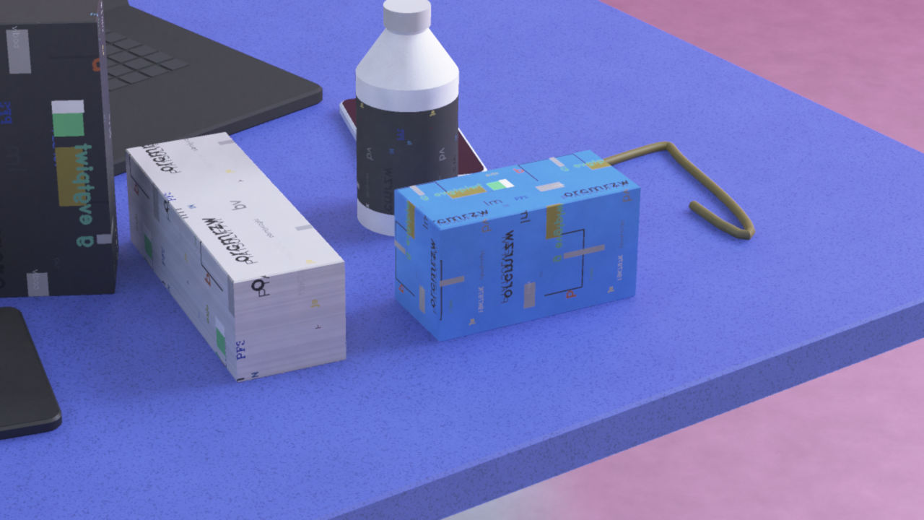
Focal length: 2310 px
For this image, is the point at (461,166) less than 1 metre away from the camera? no
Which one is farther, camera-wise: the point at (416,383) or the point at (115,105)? the point at (115,105)
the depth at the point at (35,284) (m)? 1.41 metres
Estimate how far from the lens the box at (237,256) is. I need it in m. 1.32 metres
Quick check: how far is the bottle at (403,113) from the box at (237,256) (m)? 0.19 metres
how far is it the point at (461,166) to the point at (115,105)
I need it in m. 0.26 metres
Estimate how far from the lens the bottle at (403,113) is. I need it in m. 1.45 metres
